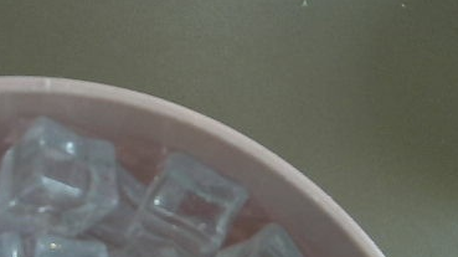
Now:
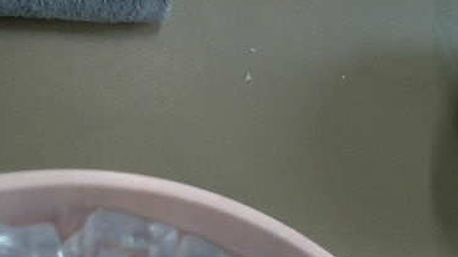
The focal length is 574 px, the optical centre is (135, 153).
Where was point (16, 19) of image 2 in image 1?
out of view
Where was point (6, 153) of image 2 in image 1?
[70, 68]
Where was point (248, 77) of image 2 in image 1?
[305, 3]
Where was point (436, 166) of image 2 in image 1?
out of view
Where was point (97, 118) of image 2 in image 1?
[154, 39]
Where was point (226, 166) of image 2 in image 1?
[278, 89]
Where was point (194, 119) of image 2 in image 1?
[248, 43]
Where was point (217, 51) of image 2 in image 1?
out of view
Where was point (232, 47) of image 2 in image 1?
out of view
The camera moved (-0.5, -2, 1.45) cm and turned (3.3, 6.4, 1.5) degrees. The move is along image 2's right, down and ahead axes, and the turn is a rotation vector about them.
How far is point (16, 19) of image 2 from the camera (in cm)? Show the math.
In image 1: out of view, so can't triangulate
Estimated depth ~ 22.7 cm
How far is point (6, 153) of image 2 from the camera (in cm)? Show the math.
In image 1: (70, 68)
Lens distortion: small
Without the rotation = (70, 68) rotated by (-3.3, -6.4, -1.5) degrees = (3, 103)
Disparity in y = 103 - 153 = -50 px
Pixels from centre = 103 - 153 = -50 px
Depth = (focal length * move down - pixels from centre * move ahead) / disparity = (574 * (-2) - (-50) * 1.45) / (-50) = (-1148 - (-72.5)) / (-50) = -1075.5 / (-50) = 21.5 cm
